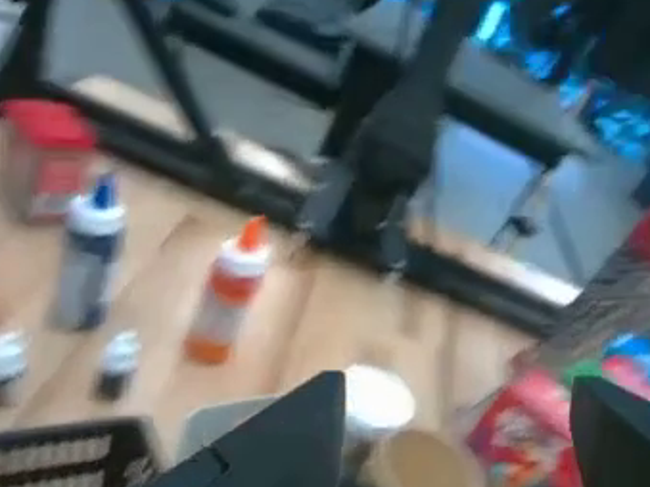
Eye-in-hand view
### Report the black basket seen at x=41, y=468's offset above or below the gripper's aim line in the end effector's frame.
Offset is 131 millimeters down.

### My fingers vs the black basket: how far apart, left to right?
My estimate is 193 millimeters to the left.

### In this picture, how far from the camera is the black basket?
Roughly 301 millimeters from the viewpoint.

